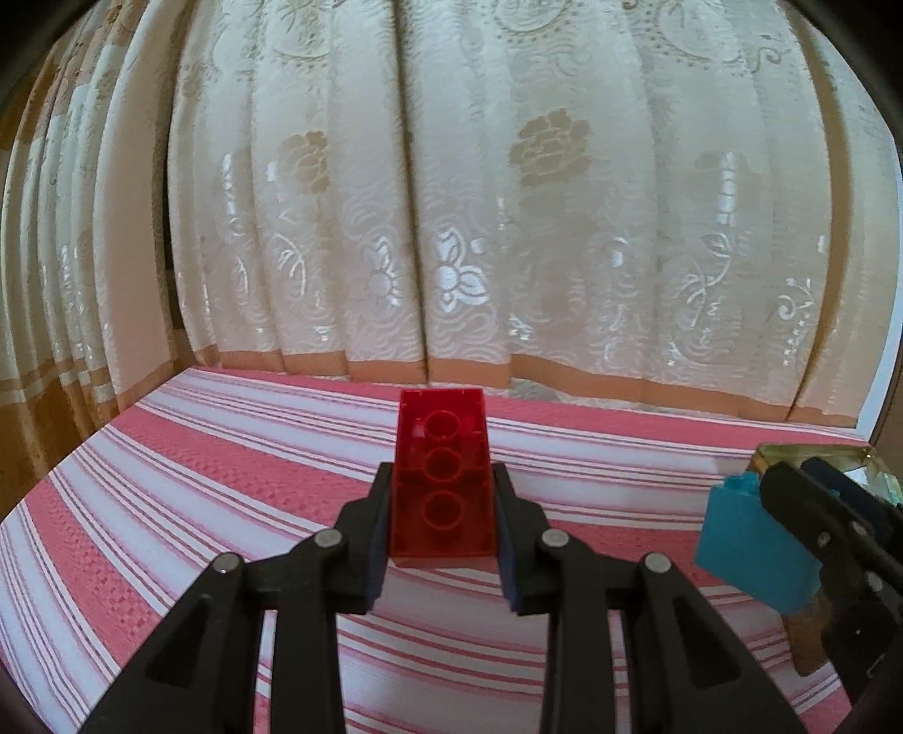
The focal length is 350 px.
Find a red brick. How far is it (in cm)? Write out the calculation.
Position in the image: (442, 477)
Endpoints: (393, 475), (491, 475)
Apparent size = 491 - 393 = 98 px
True size ≈ 3.1 cm
Distance from the camera = focal length · true size / apparent size = 350 · 3.1 / 98 = 11.1 cm
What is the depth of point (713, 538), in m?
0.101
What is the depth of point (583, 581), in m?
0.062
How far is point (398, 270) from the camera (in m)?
0.325
